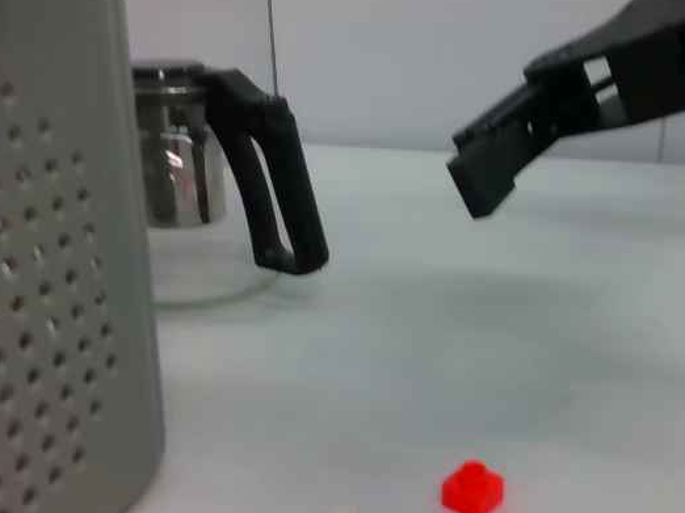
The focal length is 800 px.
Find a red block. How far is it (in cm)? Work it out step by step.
Location: (473, 491)
Edge pixels: (450, 475), (495, 507)
Apparent span = sqrt((495 - 450)**2 + (507 - 475)**2) = 55 px
Physical span ~ 1.8 cm
Depth = focal length * physical span / apparent span = 800 * 1.8 / 55 = 26.2 cm
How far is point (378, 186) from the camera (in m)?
0.677
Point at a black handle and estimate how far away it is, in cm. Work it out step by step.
Location: (242, 114)
Edge pixels: (233, 70), (303, 273)
Apparent span = sqrt((303 - 233)**2 + (273 - 70)**2) = 215 px
Physical span ~ 10.9 cm
Depth = focal length * physical span / apparent span = 800 * 10.9 / 215 = 40.6 cm
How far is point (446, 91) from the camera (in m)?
0.791
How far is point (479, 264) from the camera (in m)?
0.498
